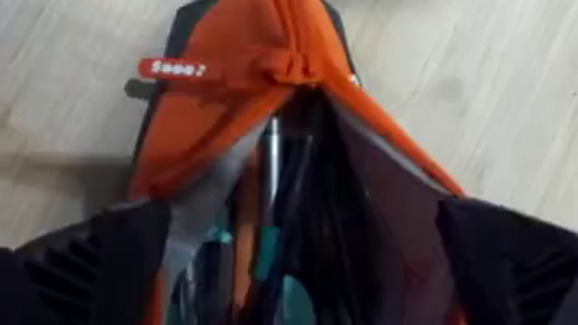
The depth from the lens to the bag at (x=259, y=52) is 214 millimeters.
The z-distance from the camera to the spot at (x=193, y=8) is 268 millimeters.
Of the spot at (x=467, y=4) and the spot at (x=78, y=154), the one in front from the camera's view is the spot at (x=78, y=154).
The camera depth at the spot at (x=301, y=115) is 228 millimeters.
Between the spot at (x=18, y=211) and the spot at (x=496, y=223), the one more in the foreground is the spot at (x=496, y=223).
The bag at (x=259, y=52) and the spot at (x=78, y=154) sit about 99 millimeters from each other.
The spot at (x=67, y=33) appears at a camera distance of 253 millimeters.
